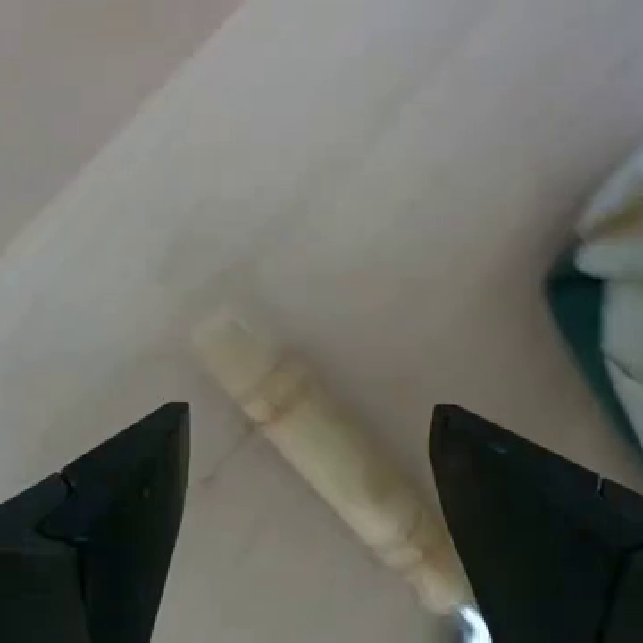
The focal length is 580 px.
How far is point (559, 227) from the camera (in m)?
0.154
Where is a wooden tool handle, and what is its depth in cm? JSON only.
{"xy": [304, 422], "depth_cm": 14.1}
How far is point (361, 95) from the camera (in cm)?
14.7
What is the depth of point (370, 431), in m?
0.148
